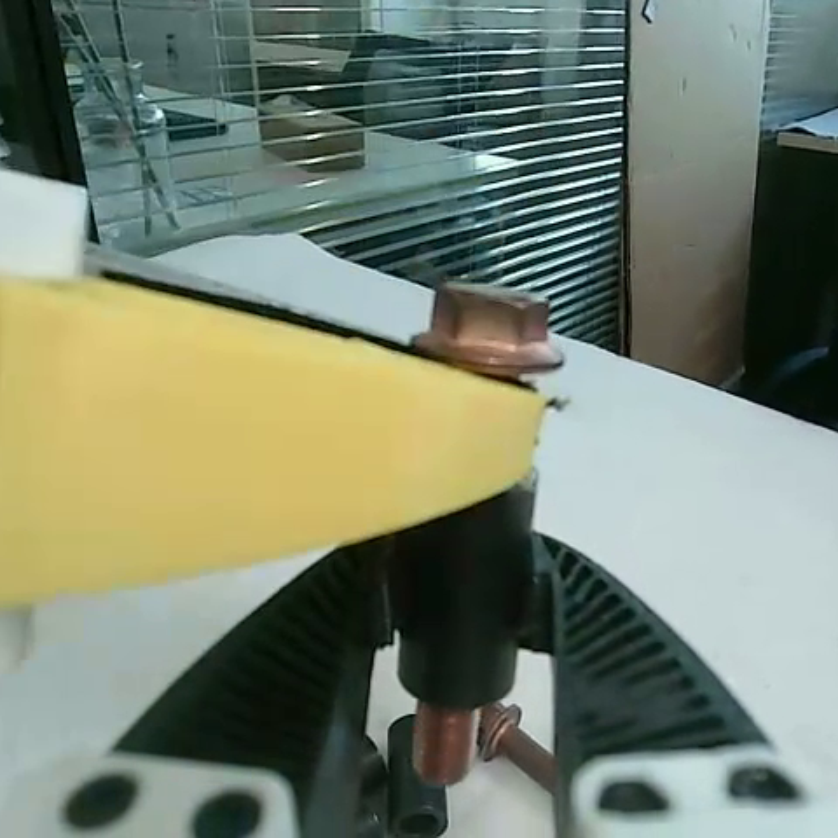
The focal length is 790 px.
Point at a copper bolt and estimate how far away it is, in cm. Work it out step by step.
Location: (487, 330)
Opposite edges: (431, 317), (550, 343)
Span in the image = √((550 - 431)² + (343 - 317)²) = 122 px
True span ≈ 1.8 cm
Distance = focal length · true span / span in the image = 790 · 1.8 / 122 = 11.7 cm
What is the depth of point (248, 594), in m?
0.348
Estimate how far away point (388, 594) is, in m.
0.121
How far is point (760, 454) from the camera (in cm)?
45.5
